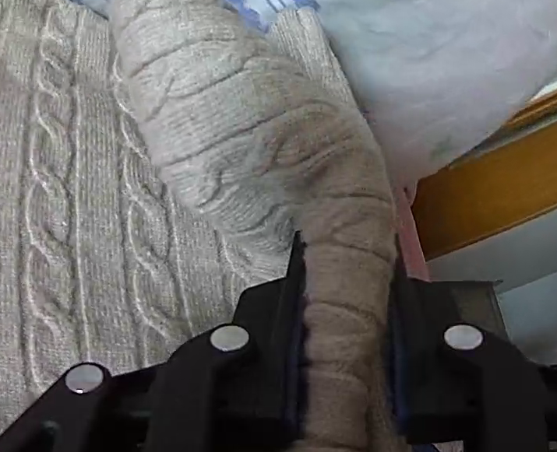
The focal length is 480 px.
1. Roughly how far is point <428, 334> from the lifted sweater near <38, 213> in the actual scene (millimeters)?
~97 millimeters
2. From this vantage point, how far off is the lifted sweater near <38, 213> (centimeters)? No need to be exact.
~11 centimeters
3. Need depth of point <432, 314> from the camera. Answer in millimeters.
~90 millimeters
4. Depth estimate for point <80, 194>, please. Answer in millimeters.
~125 millimeters
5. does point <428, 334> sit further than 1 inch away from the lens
yes
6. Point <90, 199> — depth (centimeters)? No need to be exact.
~13 centimeters
